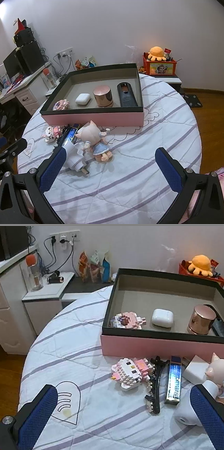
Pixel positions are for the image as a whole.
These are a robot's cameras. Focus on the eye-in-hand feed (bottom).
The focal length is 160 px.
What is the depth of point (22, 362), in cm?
111.0
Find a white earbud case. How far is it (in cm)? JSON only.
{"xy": [162, 317], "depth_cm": 30.4}
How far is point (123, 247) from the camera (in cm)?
105.3
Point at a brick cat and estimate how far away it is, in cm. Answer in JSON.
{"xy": [131, 371], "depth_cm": 21.6}
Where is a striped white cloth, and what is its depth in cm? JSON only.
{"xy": [100, 433], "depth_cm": 17.5}
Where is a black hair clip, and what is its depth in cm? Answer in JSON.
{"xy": [155, 387], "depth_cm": 21.6}
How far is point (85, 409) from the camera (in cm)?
19.7
